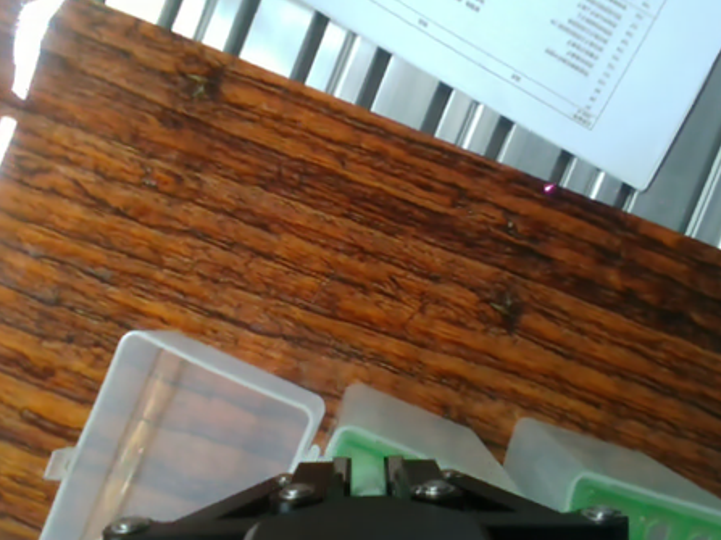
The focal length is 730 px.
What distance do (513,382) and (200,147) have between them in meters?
0.225

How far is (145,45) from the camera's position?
1.364 ft

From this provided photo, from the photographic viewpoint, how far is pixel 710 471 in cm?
42.1

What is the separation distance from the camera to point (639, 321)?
0.419 m

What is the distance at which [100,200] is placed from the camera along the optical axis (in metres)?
0.418

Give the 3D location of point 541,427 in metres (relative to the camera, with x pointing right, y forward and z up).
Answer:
(0.100, 0.401, -0.088)

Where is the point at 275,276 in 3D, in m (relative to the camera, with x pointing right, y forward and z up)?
(-0.049, 0.419, -0.004)

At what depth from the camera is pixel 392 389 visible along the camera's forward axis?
421mm

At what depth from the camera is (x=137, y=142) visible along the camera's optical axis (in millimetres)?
417

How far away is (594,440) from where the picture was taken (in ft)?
1.331

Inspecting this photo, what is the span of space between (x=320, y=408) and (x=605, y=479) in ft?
0.558

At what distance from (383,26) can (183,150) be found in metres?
0.134

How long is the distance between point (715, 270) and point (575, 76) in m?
0.138

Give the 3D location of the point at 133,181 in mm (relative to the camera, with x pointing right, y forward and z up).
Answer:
(-129, 417, 50)

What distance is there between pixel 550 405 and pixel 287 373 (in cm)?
15.4

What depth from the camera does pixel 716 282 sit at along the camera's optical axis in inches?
16.48

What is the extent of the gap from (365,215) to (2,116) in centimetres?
21.0

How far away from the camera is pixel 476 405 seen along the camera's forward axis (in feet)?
1.381
